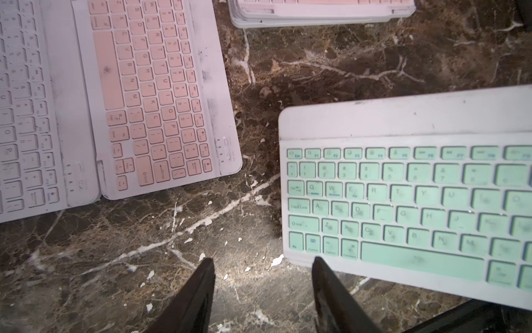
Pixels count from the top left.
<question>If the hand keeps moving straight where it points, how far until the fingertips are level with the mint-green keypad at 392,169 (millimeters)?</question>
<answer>About 69 millimeters.</answer>
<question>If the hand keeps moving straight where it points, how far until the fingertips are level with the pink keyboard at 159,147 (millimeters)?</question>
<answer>About 134 millimeters.</answer>
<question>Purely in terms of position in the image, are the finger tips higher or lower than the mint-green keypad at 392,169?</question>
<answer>The finger tips are lower in the image.</answer>
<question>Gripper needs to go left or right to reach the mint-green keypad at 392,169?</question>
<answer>Right, no doubt.</answer>
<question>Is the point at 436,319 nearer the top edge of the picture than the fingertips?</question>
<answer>No.</answer>
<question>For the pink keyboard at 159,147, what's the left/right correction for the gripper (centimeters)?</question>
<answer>About 11.6 centimeters left, I think.</answer>
